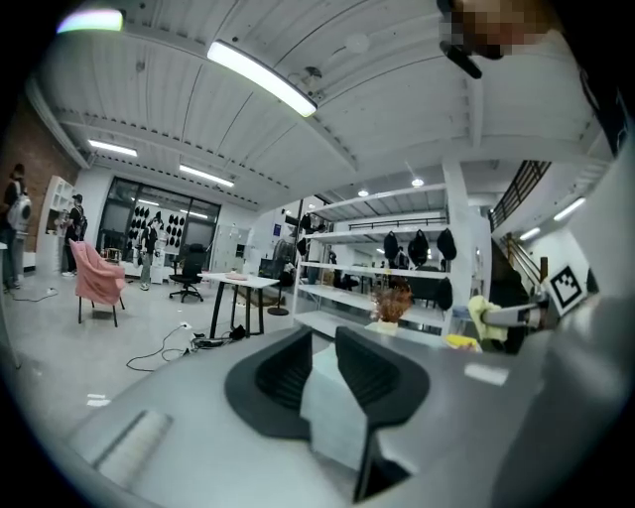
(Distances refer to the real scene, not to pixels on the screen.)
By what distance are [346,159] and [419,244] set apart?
183.0cm

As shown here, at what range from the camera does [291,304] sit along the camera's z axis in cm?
311.3

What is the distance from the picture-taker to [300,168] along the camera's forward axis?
280.6 centimetres

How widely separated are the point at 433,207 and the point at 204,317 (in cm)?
353.8

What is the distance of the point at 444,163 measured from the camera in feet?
4.893

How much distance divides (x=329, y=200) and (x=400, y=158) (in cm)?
620.6

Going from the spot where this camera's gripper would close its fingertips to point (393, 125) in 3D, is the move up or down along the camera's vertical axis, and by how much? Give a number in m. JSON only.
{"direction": "up", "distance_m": 1.765}

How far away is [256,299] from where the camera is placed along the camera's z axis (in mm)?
3021

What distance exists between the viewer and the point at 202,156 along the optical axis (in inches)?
83.78

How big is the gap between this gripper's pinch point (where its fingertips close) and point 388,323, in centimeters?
73.2

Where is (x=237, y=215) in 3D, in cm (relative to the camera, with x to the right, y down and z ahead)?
(-255.7, -112.1, 420.8)

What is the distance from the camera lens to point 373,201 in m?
1.799

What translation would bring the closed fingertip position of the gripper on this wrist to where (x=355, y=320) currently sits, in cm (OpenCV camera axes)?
(53.2, 100.8, 203.3)

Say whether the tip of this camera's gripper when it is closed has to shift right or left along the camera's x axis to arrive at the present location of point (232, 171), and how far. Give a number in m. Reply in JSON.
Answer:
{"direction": "left", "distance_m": 1.835}

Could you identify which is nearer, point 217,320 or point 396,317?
point 396,317

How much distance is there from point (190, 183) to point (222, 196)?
1034 millimetres

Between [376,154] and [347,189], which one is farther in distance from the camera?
[347,189]

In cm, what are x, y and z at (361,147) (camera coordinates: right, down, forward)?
(66.2, -168.9, 207.6)

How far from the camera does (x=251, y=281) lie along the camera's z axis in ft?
4.706

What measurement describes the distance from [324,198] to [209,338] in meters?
7.769

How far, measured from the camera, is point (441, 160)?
1.621m

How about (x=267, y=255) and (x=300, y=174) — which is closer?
(x=300, y=174)

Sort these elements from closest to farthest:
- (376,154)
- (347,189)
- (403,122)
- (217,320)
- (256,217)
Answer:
1. (403,122)
2. (217,320)
3. (376,154)
4. (256,217)
5. (347,189)

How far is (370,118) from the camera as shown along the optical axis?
1.516m

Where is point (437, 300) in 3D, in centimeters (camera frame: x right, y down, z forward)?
(97.0, 40.2, 102.8)

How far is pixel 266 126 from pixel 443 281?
2878 mm

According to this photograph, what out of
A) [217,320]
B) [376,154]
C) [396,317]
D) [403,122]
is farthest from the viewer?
[376,154]
